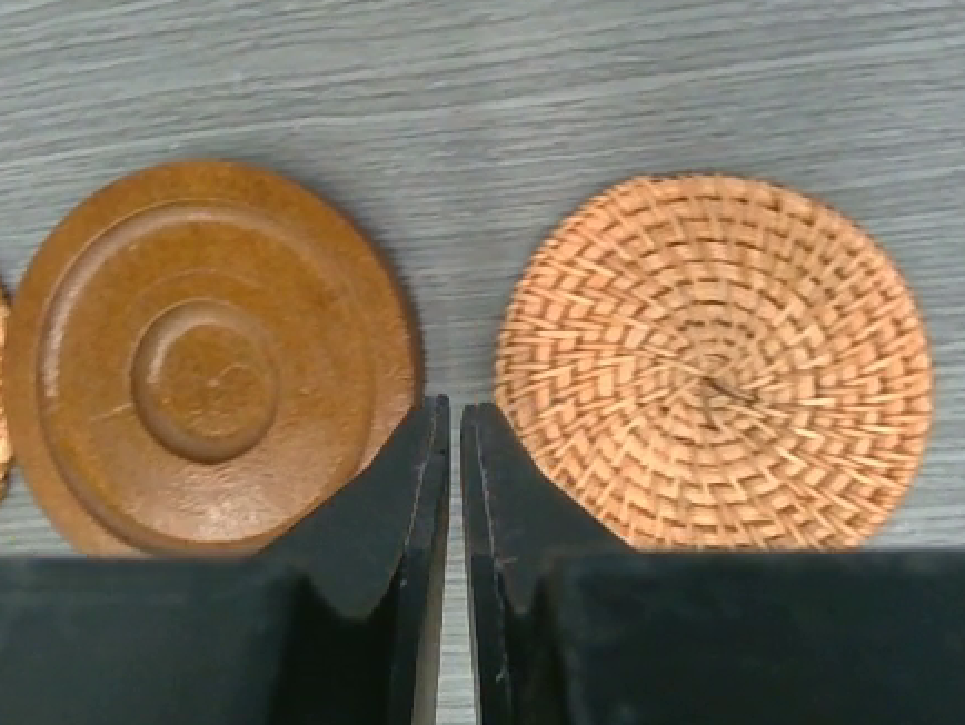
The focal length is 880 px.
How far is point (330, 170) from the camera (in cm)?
22.2
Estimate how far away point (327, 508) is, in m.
0.095
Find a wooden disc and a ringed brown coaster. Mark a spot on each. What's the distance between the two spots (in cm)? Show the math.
Wooden disc: at (214, 350), depth ≈ 22.0 cm
Ringed brown coaster: at (717, 370), depth ≈ 20.1 cm
Offset across the image ≈ 12.1 cm
Depth offset = 22.0 - 20.1 = 1.9 cm
Straight-line distance = √(offset across the image² + depth offset²) = √(12.1² + 1.9²) = 12.2 cm
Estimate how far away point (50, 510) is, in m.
0.224
